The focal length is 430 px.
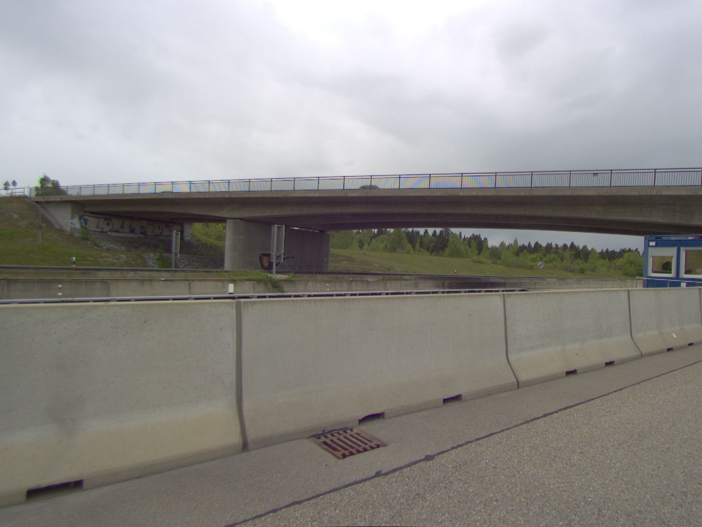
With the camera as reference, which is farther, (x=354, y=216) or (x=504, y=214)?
(x=354, y=216)

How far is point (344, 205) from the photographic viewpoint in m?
38.8

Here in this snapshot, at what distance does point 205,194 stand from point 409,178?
21085 mm

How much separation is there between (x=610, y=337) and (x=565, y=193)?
25.1 m

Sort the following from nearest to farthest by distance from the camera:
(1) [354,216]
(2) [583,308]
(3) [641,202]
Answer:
(2) [583,308] < (3) [641,202] < (1) [354,216]

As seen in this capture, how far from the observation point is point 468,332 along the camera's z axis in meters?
5.14

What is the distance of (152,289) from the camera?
20596 mm

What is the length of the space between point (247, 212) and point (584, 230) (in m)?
32.6

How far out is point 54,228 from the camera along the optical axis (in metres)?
53.1

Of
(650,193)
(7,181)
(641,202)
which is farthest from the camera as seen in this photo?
(7,181)

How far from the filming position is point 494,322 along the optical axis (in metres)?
5.37

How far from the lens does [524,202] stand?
3209 cm

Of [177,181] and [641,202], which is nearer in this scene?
[641,202]

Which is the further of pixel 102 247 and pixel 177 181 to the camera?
pixel 102 247

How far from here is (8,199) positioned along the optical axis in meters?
55.4

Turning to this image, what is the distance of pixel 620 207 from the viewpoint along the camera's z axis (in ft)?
96.2

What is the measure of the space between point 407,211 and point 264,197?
13742 mm

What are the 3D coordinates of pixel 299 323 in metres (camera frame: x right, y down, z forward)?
(-0.46, 0.52, 3.95)

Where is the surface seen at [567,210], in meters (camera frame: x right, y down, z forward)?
(15.85, -3.72, 30.84)

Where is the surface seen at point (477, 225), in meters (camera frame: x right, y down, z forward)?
(12.97, -3.70, 43.59)

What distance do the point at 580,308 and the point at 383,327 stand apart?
3820 mm

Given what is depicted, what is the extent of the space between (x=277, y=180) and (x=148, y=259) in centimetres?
1729

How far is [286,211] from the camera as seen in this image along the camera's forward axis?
41637 millimetres
